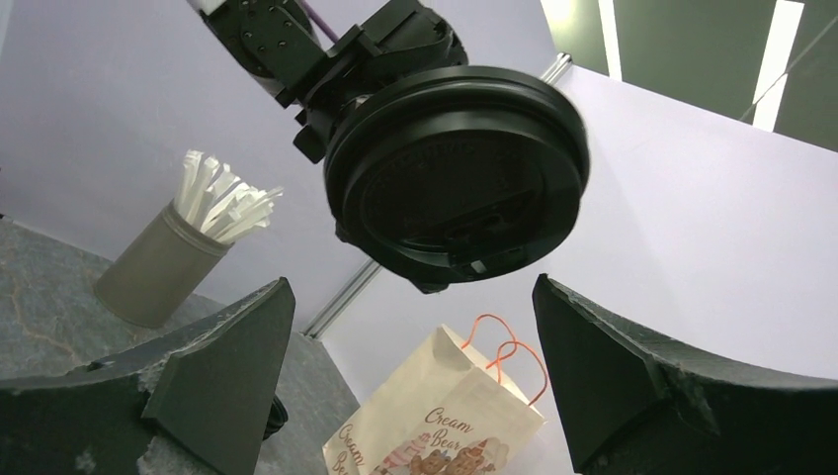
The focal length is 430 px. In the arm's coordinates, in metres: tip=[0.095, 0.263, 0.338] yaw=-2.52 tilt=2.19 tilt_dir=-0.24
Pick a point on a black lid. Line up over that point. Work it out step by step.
Black lid: at (458, 158)
Spot straight below the gripper: (412, 287)
Error right in the image ~ -0.017 m, ignoring height (the point only appears right of the landing spot because of the viewpoint)
Error up in the image ~ -0.027 m, ignoring height (the point only appears above the landing spot because of the viewpoint)
Image right, in the arm's axes = (cos(yaw), sin(yaw)) = (cos(-2.52), sin(-2.52)) = (-0.813, -0.582)
Image up, in the arm's axes = (-sin(yaw), cos(yaw)) = (0.582, -0.813)
Move = error right * image right + error up * image up = -0.017 * (-0.813, -0.582) + (-0.027) * (0.582, -0.813) = (-0.002, 0.032) m
Target = tip + move = (0.095, 0.263) + (-0.002, 0.032) = (0.093, 0.295) m
Length of the move = sqrt((-0.002)**2 + 0.032**2) = 0.032 m
Lined up to begin with (within 0.02 m)? 0.032 >= 0.02, so no
